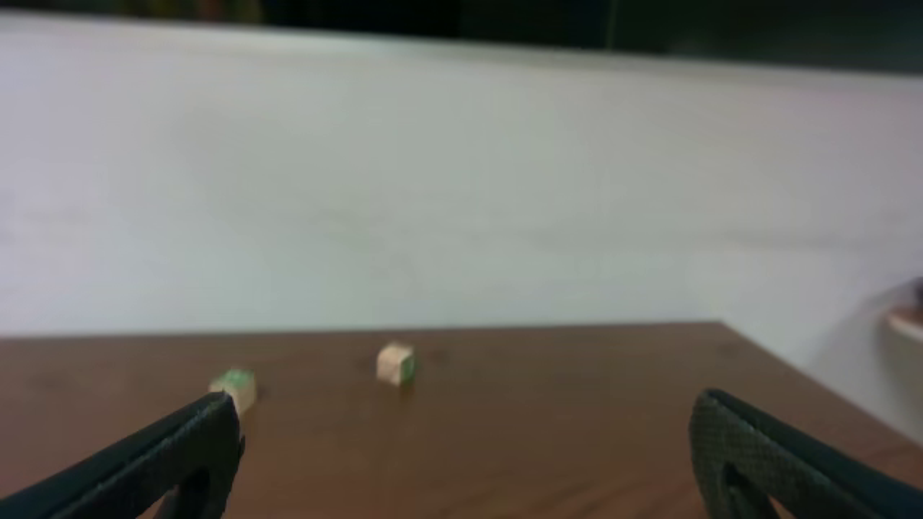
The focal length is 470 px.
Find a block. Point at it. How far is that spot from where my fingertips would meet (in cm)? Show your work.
Where the fingertips would meet: pixel (456, 429), depth: about 9.5 cm
Block: pixel (395, 369), depth: about 51.7 cm
Forward = object depth - fingertip depth = 51.7 - 9.5 = 42.2 cm
Right of the fingertips: about -6.8 cm
Down from the fingertips: about 8.9 cm
Distance = sqrt(forward^2 + right^2 + down^2) = sqrt(42.2^2 + (-6.8)^2 + 8.9^2) = 43.7 cm
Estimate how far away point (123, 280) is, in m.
0.613
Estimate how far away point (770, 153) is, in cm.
69.9
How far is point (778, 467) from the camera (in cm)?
7.0
